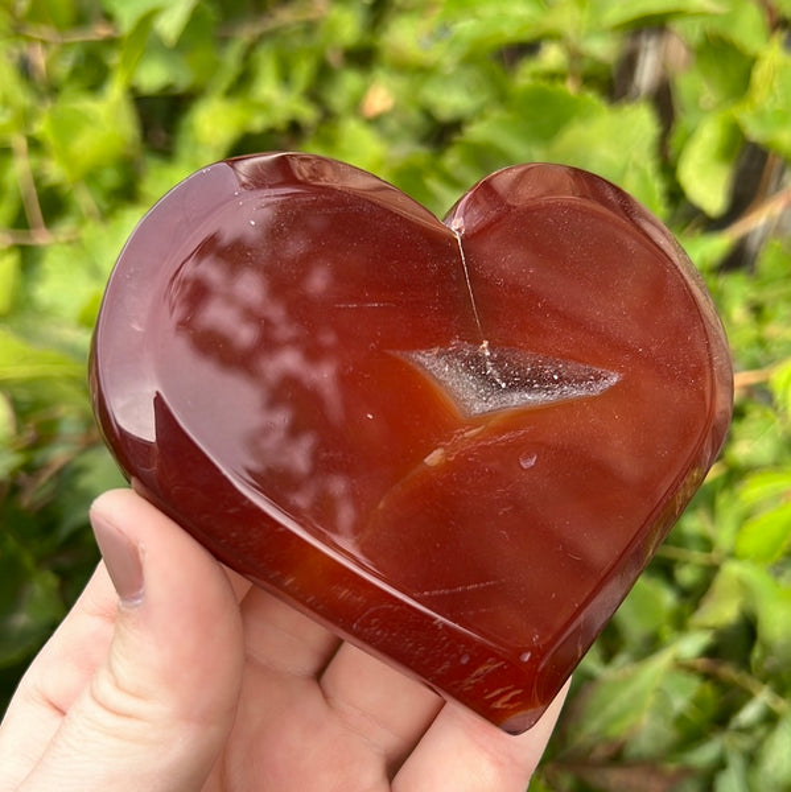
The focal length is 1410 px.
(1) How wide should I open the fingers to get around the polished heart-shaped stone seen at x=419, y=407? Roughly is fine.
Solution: 10 cm or so.
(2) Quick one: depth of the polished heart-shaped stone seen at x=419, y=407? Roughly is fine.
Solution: Roughly 22 cm from the viewpoint.
